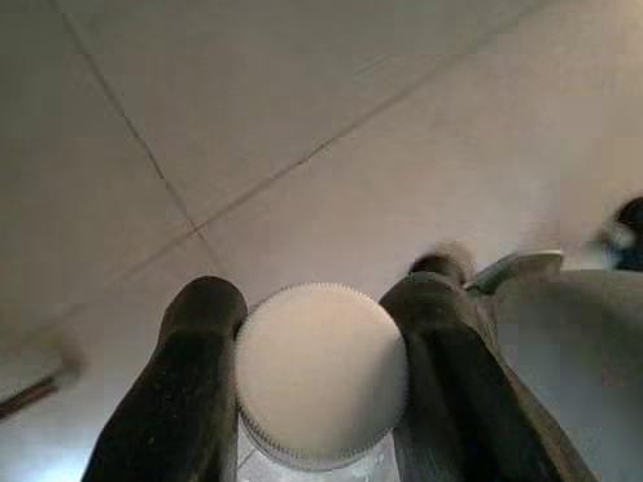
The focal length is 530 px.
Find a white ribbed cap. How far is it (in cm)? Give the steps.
Pixel: (319, 350)
Endpoints: (320, 284), (320, 468)
Apparent size = 468 - 284 = 184 px
True size: about 2.9 cm
Distance from the camera = focal length * true size / apparent size = 530 * 2.9 / 184 = 8.4 cm
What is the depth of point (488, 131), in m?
0.578
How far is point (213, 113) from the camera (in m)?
0.614
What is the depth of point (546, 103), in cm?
56.6
